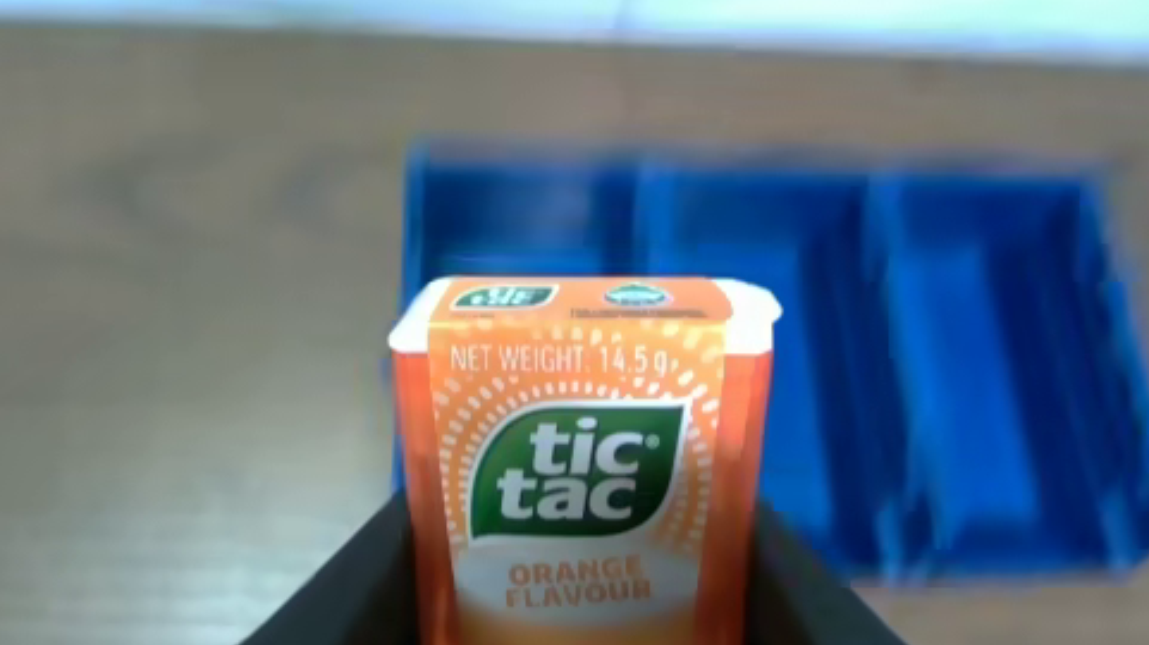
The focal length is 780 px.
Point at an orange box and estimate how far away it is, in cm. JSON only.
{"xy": [579, 381], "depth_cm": 7.2}
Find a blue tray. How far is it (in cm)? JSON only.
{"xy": [968, 459], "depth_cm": 36.2}
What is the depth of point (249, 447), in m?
0.333
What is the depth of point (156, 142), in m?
0.374
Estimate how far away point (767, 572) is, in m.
0.073
